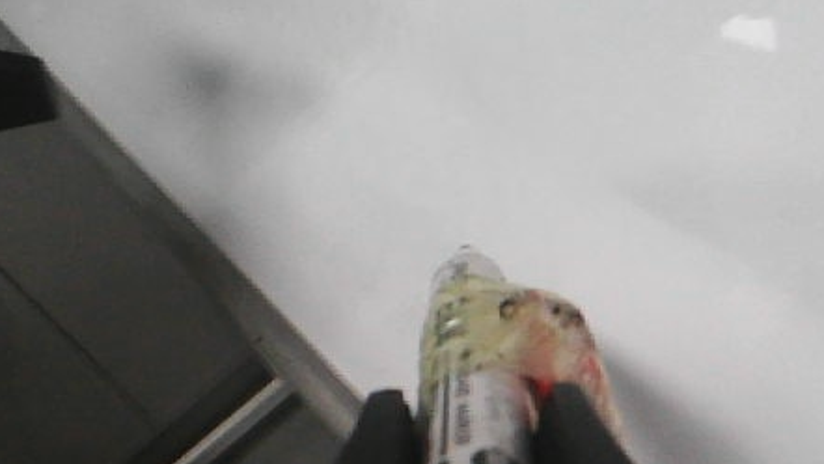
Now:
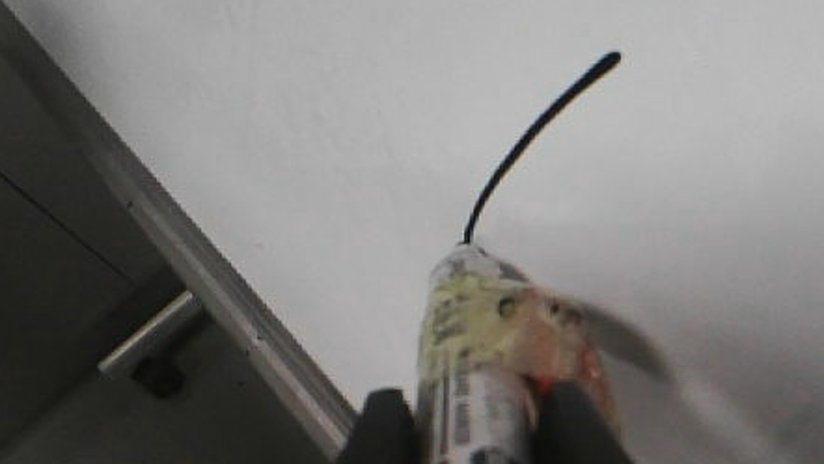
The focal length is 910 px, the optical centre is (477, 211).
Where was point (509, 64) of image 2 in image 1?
[594, 229]
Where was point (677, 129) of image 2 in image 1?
[722, 276]
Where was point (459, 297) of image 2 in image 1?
moved
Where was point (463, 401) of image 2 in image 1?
moved
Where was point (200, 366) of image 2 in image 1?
out of view
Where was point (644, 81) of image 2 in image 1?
[696, 242]
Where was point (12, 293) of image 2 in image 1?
[40, 440]
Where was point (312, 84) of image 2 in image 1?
[428, 242]
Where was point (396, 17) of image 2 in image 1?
[501, 194]
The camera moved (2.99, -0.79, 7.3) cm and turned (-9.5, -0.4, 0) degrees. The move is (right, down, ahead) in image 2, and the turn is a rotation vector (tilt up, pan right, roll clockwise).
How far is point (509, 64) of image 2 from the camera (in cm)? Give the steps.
Same point in image 1: (594, 229)
Lens distortion: small
With the camera's turn undone = (594, 229) rotated by (9.5, 0.4, 0) degrees = (602, 77)
Shift in x = 602 - 509 = 93 px
Pixels from centre = 602 - 477 = 125 px
Depth = (focal length × move right - pixels from centre × move ahead) / shift = (910 × 2.99 - 125 × 7.3) / 93 = (2720.9 - 912.5) / 93 = 1808.4 / 93 = 19.4 cm
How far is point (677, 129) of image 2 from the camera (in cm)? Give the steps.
Same point in image 1: (722, 276)
Lens distortion: small
With the camera's turn undone = (722, 276) rotated by (9.5, 0.4, 0) degrees = (729, 125)
Shift in x = 729 - 677 = 52 px
Pixels from centre = 729 - 477 = 252 px
Depth = (focal length × move right - pixels from centre × move ahead) / shift = (910 × 2.99 - 252 × 7.3) / 52 = (2720.9 - 1839.6) / 52 = 881.3 / 52 = 16.9 cm
